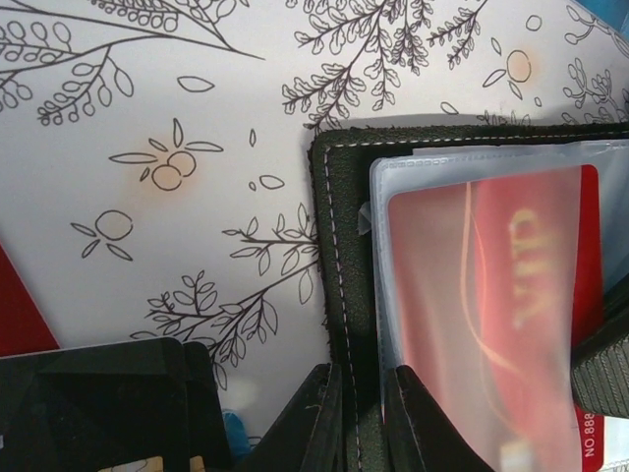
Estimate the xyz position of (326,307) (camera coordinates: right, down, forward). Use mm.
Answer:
(3, 16, 96)

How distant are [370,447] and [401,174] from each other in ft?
0.214

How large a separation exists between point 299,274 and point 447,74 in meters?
0.063

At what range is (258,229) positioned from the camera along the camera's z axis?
0.091m

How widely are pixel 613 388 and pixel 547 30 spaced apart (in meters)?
0.099

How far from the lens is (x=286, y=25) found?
90mm

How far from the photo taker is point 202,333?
0.088 metres

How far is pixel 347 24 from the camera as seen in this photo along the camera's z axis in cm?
9.5

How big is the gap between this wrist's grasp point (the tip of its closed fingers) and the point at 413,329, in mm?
18

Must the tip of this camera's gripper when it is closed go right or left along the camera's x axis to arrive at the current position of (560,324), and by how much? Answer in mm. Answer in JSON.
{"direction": "right", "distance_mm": 53}

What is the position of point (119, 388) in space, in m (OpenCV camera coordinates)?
(-0.035, 0.028, 0.081)

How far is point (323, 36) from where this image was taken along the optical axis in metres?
0.093

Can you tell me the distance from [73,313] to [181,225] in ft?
0.079

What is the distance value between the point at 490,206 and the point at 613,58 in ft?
0.244

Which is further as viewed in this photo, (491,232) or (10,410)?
(491,232)

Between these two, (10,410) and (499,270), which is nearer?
(10,410)

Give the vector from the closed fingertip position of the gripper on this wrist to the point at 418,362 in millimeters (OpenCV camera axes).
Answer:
(14, -4, 6)

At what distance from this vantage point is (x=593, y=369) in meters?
0.098

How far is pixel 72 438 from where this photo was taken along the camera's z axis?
79 mm

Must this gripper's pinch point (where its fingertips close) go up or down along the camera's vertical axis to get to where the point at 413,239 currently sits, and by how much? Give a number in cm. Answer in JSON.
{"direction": "up", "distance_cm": 3.3}

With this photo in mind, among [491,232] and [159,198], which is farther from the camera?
[491,232]

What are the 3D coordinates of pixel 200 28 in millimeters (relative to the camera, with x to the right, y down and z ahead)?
(-22, -40, 85)

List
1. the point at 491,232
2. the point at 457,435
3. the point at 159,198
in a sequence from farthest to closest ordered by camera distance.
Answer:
the point at 491,232, the point at 159,198, the point at 457,435

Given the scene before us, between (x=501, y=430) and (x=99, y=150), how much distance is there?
0.387 feet

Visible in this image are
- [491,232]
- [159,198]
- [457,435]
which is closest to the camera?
[457,435]

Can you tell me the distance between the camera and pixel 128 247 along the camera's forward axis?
0.083 m

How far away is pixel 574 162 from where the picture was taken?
11.1cm
